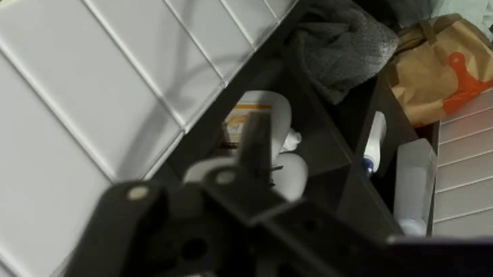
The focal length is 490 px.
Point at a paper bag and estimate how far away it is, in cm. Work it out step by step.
Position in the image: (446, 66)
Edge pixels: (394, 95), (481, 34)
Span in pixels = √((481 − 394)² + (95 − 34)²) = 106 px
Physical span ≈ 20.3 cm
Depth = focal length × physical span ÷ span in pixels = 490 × 20.3 ÷ 106 = 93.8 cm
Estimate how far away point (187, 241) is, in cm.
11.2
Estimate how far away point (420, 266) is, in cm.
8.2
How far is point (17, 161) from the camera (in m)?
0.268
